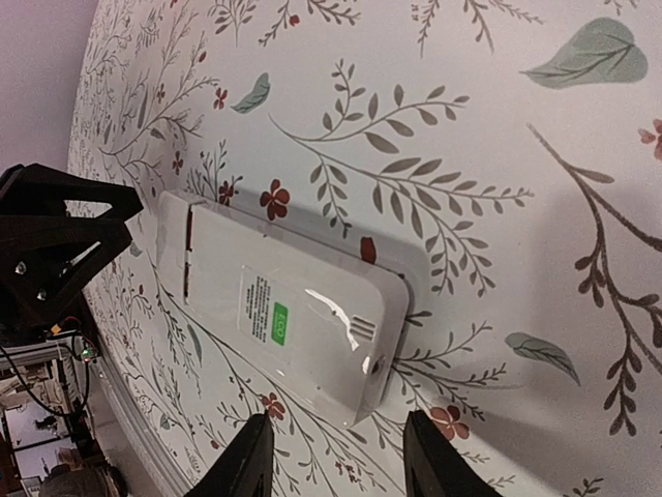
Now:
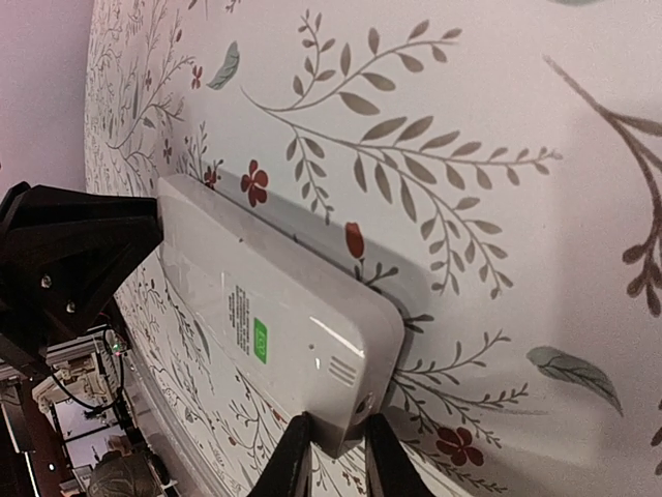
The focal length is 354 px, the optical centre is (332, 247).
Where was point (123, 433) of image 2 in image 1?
[74, 446]
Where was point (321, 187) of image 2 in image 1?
[341, 207]
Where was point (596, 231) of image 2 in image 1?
[556, 247]
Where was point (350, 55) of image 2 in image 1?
[377, 103]
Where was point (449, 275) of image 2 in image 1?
[446, 280]
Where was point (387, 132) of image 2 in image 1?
[404, 167]
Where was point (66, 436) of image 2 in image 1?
[15, 445]
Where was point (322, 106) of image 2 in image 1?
[348, 141]
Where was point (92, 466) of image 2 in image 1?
[41, 478]
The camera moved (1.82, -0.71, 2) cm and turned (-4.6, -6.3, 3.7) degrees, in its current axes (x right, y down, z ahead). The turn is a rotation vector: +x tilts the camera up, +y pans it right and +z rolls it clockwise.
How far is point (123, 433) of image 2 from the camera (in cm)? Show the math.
Match in image 1: (74, 446)
Lens distortion: too large to triangulate
Estimated depth ≈ 286.3 cm
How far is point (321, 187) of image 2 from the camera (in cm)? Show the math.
Match in image 1: (341, 207)
Lens distortion: small
Corrected for the turn = (341, 207) rotated by (4.6, 6.3, -3.7) degrees = (377, 176)
Shift in x = 377 - 321 = 56 px
Pixels from centre = 377 - 332 = 45 px
Depth = (focal length × move right - pixels from centre × move ahead) / shift = (354 × 1.82 - 45 × 2) / 56 = (644.28 - 90) / 56 = 554.28 / 56 = 9.9 cm
